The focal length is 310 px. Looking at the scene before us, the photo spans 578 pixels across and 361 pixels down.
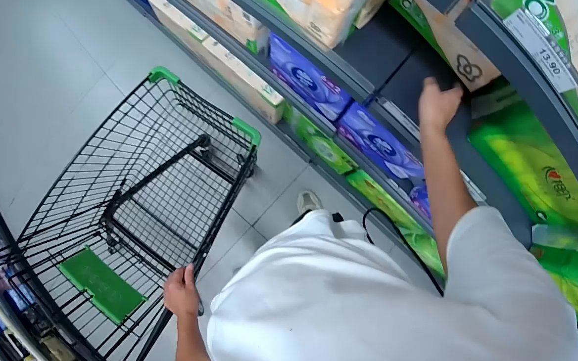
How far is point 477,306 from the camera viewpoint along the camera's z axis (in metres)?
0.21

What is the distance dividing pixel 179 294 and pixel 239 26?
29.80 inches

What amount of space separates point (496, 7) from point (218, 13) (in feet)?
2.77

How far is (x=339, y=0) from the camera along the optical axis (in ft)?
1.32

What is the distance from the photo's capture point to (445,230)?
40.5cm

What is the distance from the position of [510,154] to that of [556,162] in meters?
0.11

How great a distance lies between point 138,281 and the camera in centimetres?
90.2

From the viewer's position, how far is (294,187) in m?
1.46

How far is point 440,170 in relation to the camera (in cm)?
42.1

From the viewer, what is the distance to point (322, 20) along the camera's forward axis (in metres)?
0.48

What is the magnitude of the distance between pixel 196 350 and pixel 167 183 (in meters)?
0.66

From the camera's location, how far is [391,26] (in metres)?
0.58

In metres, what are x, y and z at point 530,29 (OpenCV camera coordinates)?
(0.231, -0.136, 0.192)

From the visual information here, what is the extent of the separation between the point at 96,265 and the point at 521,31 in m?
1.13

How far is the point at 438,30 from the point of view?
52.8cm

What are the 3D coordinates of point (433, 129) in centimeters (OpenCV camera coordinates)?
(23.0, -7.7, 43.8)

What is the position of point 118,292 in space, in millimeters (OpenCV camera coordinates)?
(-530, 363, 805)
